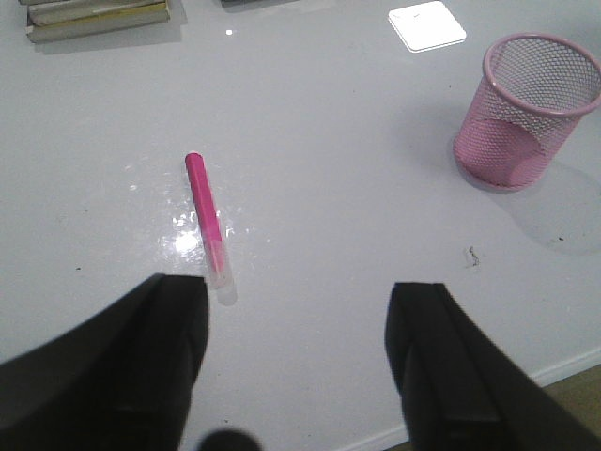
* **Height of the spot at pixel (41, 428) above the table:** 26.8 cm.
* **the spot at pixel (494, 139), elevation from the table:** 5.2 cm.
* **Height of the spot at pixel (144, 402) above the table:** 25.7 cm.
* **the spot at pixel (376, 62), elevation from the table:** 0.0 cm.
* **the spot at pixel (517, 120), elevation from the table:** 8.2 cm.
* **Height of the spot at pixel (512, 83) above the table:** 5.5 cm.
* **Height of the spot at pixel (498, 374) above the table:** 25.3 cm.
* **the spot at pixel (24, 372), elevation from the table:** 26.2 cm.
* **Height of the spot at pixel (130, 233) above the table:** 0.0 cm.
